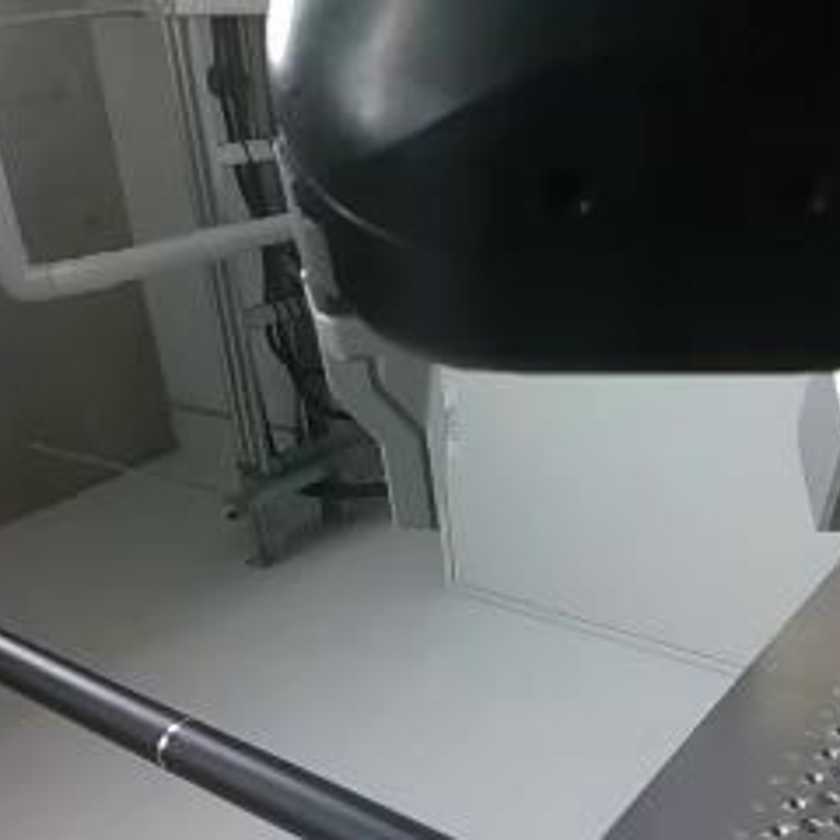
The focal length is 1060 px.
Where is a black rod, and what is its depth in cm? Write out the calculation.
Pixel: (211, 761)
Endpoints: (162, 768), (185, 718)
Apparent span = √((185 - 162)² + (768 - 718)²) = 55 px
Real span ≈ 2.9 cm
Distance from the camera = focal length × real span / apparent span = 1060 × 2.9 / 55 = 55.9 cm
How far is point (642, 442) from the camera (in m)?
1.665
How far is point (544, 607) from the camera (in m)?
1.908
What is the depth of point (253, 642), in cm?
190.5
